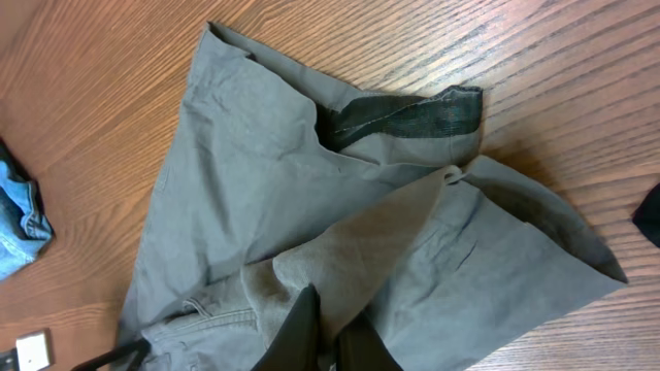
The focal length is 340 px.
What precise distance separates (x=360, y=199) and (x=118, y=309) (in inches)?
17.00

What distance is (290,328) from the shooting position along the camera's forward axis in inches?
2.70

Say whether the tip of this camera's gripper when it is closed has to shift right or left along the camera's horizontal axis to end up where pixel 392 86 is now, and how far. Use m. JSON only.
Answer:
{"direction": "right", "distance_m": 0.050}

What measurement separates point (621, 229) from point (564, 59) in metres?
0.115

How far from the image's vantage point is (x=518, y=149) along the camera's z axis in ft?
0.746

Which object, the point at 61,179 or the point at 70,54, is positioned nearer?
the point at 70,54

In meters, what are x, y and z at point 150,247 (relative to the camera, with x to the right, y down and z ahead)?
(-0.222, 0.080, 0.418)

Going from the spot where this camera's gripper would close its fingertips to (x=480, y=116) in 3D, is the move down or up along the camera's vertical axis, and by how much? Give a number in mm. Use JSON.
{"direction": "up", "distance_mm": 81}

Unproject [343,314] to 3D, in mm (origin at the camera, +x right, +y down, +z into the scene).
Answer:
(4, 29, 74)

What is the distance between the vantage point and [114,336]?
502 millimetres

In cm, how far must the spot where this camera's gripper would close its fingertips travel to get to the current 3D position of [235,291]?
29.4

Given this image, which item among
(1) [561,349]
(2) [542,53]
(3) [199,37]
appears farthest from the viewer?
(3) [199,37]

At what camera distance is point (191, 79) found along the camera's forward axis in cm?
32.6

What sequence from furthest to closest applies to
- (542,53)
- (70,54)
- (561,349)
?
(70,54), (561,349), (542,53)

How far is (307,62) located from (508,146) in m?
0.167

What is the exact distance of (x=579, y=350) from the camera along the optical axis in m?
0.241

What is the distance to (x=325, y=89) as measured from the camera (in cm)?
27.4

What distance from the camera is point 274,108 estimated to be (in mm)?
294

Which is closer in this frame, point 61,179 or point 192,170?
point 192,170

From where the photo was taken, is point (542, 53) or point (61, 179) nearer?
point (542, 53)

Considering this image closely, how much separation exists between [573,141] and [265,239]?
268mm

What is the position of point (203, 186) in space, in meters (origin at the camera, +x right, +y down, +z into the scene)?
(-0.130, 0.002, 0.354)

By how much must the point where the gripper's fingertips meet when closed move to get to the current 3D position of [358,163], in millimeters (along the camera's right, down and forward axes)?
(26, -52, 178)

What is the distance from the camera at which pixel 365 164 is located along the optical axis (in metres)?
0.270

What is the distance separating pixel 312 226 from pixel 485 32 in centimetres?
20.4

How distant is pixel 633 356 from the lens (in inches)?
8.96

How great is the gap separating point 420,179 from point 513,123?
72 mm
